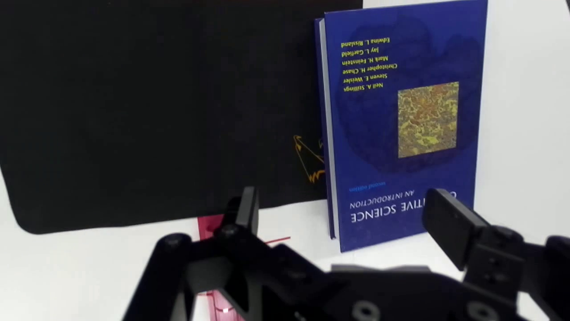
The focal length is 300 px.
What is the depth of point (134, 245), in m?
0.34
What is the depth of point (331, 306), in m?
0.07
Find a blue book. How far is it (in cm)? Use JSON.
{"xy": [401, 54], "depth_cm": 30.8}
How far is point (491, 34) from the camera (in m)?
0.36
